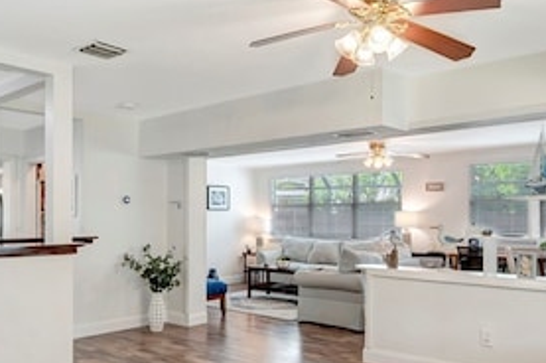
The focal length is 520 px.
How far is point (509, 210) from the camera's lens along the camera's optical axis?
8431 mm

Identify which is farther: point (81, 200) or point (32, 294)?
point (81, 200)

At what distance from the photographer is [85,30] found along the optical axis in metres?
3.24

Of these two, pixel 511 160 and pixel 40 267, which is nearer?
pixel 40 267

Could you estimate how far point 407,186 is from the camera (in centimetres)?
942

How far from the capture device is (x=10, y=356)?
346 cm

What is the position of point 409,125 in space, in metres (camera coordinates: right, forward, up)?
(1.12, 4.40, 0.45)

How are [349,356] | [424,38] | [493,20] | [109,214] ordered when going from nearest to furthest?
[424,38] < [493,20] < [349,356] < [109,214]

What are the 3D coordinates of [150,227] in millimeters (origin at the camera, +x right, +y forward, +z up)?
(-1496, 6174, -582)

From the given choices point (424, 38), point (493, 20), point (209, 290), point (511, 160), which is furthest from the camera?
point (511, 160)

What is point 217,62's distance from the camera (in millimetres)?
3919

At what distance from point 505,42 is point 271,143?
7.32 feet

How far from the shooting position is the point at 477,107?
403 centimetres

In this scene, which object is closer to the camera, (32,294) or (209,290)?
(32,294)

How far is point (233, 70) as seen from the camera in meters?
4.14

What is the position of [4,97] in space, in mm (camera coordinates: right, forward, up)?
(-2392, 4573, 726)

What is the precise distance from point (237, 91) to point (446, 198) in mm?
5403

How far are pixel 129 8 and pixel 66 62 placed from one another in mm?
1256

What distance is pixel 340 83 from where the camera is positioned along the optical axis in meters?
4.39

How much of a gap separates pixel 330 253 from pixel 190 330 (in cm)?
361

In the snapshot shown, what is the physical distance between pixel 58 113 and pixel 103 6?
1300 mm

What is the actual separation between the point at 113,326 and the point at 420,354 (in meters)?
3.33

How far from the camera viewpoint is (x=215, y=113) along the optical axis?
5.35 metres
